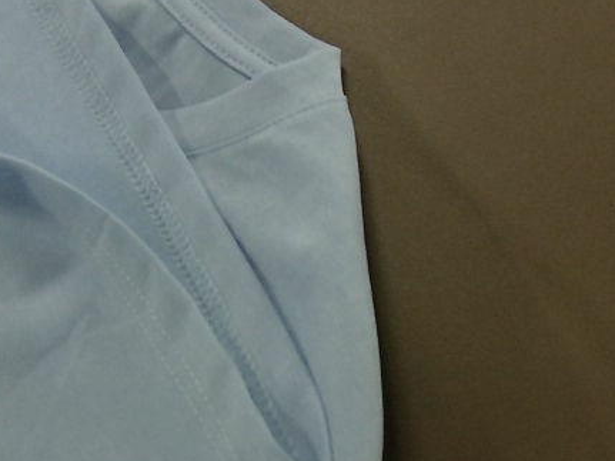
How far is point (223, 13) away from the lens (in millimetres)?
221

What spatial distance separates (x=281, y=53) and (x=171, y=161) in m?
0.051

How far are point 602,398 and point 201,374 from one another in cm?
11.6

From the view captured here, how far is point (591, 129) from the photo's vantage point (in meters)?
0.204

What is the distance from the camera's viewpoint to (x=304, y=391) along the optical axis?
18.9cm

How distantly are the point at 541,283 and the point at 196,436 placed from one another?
0.111 meters

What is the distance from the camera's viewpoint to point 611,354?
192 millimetres

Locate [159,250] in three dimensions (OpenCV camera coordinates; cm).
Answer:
(-4.7, 0.6, 20.6)

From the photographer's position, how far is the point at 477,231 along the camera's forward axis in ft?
0.664

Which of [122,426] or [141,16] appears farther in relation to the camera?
[141,16]

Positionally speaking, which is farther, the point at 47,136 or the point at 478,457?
the point at 47,136

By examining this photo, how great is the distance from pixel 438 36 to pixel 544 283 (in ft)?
0.278

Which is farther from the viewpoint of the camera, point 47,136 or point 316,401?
point 47,136

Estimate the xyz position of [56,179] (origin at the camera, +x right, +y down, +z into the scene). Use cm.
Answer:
(-8.2, -1.7, 21.4)

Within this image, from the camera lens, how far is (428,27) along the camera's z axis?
21.5cm

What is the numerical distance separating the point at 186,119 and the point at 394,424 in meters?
0.116

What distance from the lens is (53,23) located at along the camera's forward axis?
8.90 inches

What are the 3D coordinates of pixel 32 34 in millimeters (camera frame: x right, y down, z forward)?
(-95, -68, 226)

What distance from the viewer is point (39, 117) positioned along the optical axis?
8.69 inches

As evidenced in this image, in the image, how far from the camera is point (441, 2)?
0.709ft

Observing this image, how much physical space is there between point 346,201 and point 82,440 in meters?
0.108
